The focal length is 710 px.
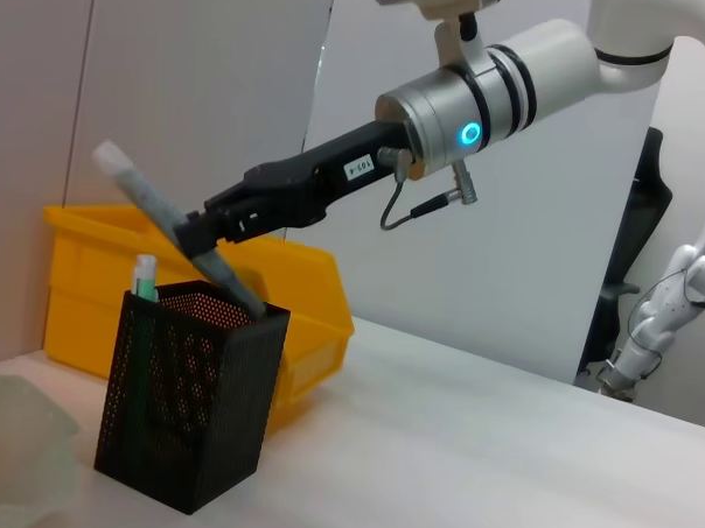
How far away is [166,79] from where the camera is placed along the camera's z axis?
0.634 metres

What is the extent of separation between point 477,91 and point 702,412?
2.509m

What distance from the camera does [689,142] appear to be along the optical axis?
249.1 cm

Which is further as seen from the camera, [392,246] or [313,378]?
[392,246]

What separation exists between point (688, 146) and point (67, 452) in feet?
8.441

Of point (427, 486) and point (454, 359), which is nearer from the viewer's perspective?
point (427, 486)

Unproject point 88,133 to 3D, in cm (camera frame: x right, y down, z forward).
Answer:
(-20.7, -10.3, 56.3)

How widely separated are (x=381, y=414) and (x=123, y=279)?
0.238 m

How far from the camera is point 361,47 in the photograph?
2.917 ft

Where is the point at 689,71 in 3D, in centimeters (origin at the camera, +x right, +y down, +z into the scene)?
(115.2, -66.0, 246.0)

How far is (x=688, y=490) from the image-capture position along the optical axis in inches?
23.00

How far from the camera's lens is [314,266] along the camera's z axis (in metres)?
0.607

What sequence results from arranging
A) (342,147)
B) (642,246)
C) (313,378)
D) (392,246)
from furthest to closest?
(642,246), (392,246), (313,378), (342,147)

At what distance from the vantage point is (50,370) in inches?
21.60

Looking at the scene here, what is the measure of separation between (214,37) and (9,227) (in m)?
0.277

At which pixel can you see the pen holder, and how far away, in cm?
[188, 393], 39.0 cm

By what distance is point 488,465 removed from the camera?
0.546 meters

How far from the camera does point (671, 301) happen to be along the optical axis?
1899 millimetres
